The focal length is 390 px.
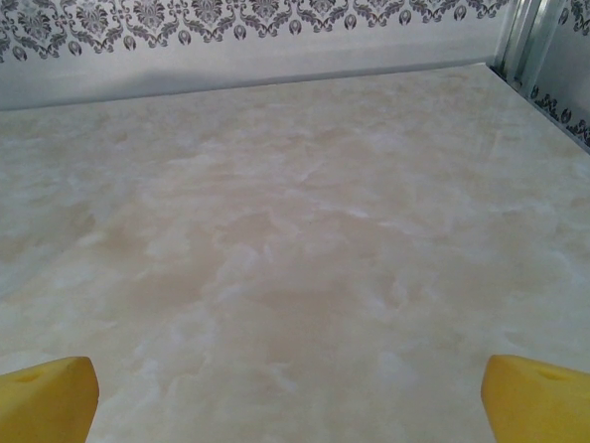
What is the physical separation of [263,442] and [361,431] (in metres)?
0.040

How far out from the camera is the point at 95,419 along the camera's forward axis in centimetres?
16.7

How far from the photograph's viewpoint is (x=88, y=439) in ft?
0.530

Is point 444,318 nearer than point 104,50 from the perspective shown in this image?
Yes

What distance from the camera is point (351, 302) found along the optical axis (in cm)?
20.7

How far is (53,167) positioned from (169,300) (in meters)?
0.192

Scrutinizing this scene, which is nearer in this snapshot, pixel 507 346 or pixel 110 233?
pixel 507 346

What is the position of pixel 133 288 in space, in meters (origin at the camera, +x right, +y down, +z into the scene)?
(-0.093, 0.038, 0.221)

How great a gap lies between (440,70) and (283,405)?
0.385 m

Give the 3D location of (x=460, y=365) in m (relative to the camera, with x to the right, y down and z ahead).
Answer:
(0.076, 0.066, 0.178)

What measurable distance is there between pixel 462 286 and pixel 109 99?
42.6cm

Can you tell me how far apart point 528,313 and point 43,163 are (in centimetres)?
36.9

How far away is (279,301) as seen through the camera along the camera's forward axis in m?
0.209

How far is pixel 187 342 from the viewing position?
0.194 metres

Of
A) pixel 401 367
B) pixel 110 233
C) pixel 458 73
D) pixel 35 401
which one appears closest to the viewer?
pixel 35 401

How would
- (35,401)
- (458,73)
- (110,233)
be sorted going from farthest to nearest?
(458,73) > (110,233) > (35,401)

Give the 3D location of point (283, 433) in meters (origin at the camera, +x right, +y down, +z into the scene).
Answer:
(-0.005, 0.088, 0.160)

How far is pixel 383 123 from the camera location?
343 millimetres

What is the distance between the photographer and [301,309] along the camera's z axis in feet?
0.673

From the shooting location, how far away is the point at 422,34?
1.439ft

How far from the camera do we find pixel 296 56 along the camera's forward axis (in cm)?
44.2

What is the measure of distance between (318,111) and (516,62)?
251 millimetres

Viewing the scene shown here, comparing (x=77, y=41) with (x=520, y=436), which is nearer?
(x=520, y=436)
